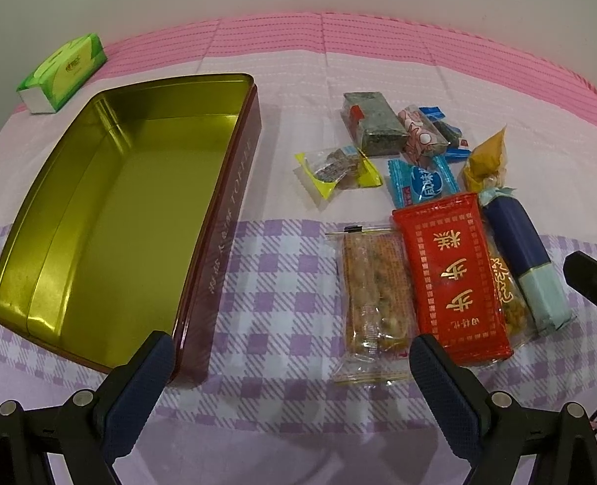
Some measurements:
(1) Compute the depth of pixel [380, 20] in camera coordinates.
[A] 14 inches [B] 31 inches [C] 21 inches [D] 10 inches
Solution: [A]
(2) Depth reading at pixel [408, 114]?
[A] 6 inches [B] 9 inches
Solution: [B]
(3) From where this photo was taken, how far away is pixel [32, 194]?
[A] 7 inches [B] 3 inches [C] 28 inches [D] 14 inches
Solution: [A]
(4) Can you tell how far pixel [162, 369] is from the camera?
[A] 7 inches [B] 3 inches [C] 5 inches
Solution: [B]
